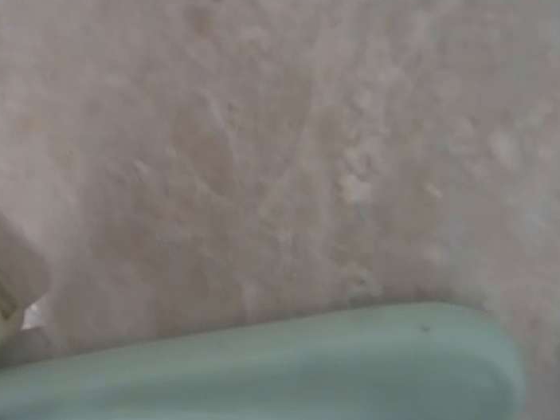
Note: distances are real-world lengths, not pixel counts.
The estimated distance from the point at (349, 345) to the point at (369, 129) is 1.3 inches.
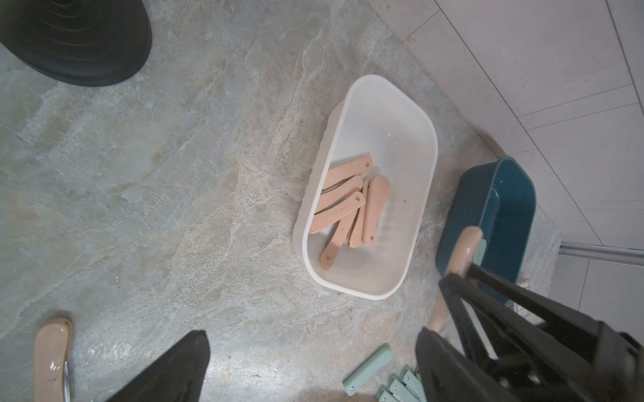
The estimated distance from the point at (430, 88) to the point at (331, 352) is 17.4 inches.
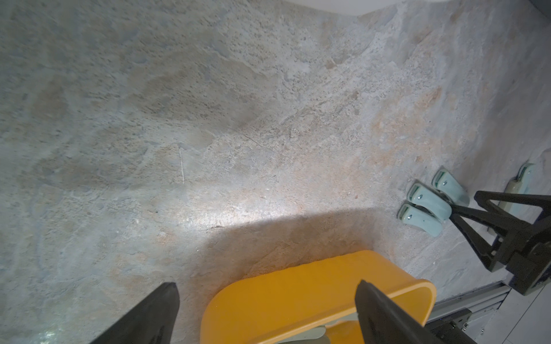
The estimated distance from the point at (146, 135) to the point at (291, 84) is 4.0 inches.
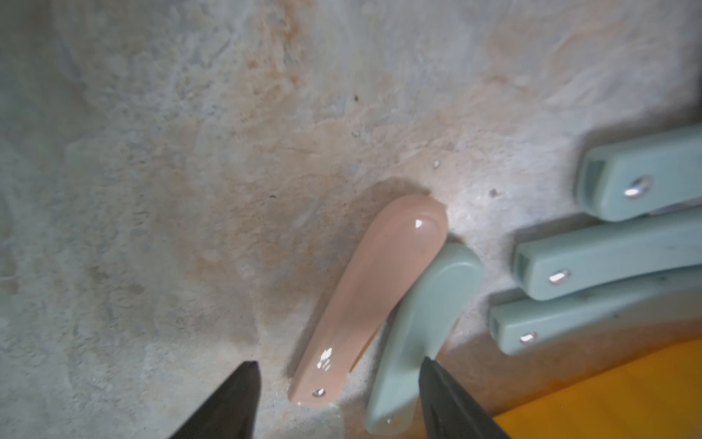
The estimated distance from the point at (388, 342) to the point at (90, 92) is 4.6 inches.
